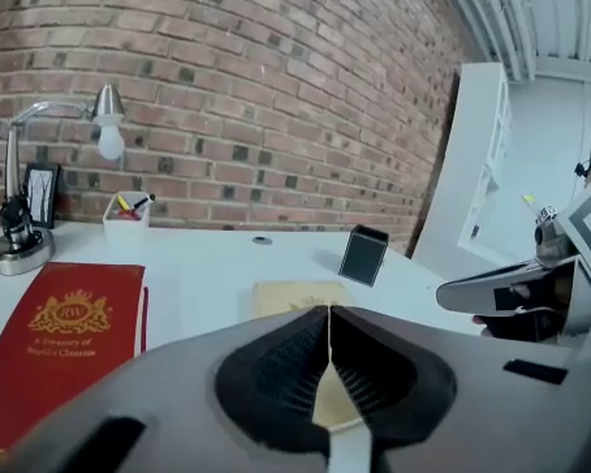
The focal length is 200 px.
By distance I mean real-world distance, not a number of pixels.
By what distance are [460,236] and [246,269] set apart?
110.6 cm

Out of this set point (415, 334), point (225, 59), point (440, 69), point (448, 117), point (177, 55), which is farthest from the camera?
point (448, 117)

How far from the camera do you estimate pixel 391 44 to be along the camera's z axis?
0.526 m

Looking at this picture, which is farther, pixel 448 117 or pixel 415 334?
pixel 448 117

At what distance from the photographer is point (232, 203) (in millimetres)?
570

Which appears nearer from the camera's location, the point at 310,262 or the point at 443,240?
the point at 310,262

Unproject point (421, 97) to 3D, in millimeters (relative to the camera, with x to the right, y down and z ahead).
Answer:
(619, -699, 714)

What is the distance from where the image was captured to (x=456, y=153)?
0.839 metres

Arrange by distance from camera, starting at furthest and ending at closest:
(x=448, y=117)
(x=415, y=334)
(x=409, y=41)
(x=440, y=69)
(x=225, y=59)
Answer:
(x=448, y=117)
(x=440, y=69)
(x=409, y=41)
(x=225, y=59)
(x=415, y=334)

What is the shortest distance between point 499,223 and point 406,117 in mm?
1646

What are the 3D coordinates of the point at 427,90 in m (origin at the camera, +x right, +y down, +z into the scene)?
(0.677, -0.761, 0.715)

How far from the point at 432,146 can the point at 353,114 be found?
2.233 ft

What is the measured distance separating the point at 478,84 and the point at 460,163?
522 millimetres

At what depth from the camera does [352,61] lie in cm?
51.2

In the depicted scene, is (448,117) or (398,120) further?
(448,117)

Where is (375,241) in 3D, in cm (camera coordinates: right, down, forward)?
(17.0, 1.4, 40.0)

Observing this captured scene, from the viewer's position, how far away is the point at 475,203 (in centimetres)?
84.3

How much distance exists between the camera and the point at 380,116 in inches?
26.16

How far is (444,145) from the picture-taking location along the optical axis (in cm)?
96.6

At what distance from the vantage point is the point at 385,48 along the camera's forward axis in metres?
0.528

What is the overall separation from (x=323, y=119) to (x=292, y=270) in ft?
1.598

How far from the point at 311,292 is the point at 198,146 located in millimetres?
449

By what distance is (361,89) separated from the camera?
57.5 centimetres
